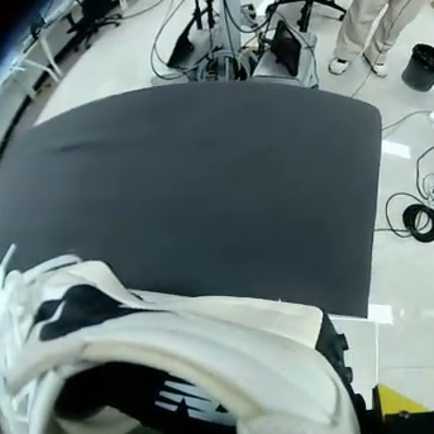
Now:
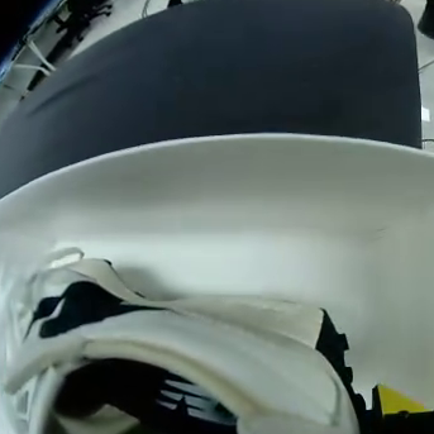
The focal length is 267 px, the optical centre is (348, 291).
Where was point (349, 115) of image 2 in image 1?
[325, 233]
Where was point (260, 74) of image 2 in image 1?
[266, 192]
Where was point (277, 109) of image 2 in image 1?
[279, 226]
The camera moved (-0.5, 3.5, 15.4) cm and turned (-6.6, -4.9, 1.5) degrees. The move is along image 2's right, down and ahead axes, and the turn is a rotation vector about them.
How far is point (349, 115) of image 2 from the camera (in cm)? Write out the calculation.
Same point in image 1: (325, 233)
Lens distortion: too large to triangulate
Depth ≈ 20.1 cm
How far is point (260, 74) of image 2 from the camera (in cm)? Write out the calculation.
Same point in image 1: (266, 192)
Lens distortion: too large to triangulate
Depth ≈ 18.7 cm
